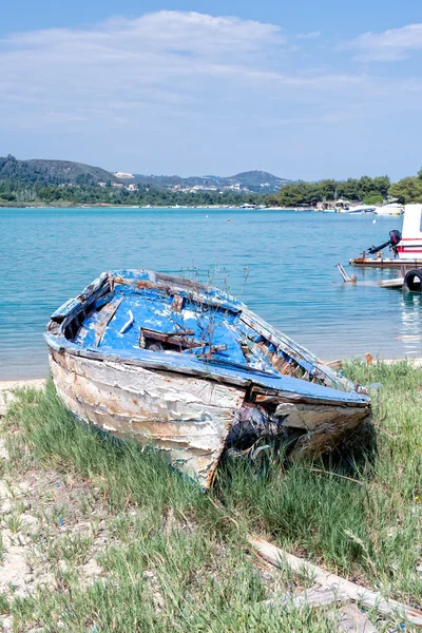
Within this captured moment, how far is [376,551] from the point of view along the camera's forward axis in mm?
3889

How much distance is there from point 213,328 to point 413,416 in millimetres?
2335

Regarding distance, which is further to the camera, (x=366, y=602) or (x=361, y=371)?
(x=361, y=371)

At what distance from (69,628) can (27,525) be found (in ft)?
4.44

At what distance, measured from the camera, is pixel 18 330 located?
53.2ft

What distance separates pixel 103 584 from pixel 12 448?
2705mm

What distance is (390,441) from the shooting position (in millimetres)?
5445

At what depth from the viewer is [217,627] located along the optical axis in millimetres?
3244

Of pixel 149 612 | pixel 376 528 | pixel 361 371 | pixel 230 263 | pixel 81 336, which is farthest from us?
pixel 230 263

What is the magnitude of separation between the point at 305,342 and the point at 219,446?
1017cm

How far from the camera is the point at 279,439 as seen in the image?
4.79 meters

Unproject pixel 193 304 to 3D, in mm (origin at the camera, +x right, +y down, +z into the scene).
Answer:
(-202, -141, 8242)

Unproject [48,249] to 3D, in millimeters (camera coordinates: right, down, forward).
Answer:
(-10361, -4259, 45125)

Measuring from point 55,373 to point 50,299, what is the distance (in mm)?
16368

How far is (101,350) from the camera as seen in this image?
527 centimetres

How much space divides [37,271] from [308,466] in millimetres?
27447

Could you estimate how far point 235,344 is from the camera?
7.45 m

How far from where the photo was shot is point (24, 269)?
31.9 m

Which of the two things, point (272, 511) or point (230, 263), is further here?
point (230, 263)

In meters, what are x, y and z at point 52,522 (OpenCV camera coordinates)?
(-1.05, 1.37, 4.71)

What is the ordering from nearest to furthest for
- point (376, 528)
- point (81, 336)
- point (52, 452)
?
point (376, 528), point (52, 452), point (81, 336)

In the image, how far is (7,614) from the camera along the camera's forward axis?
3.67 m

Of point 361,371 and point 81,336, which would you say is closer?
point 81,336
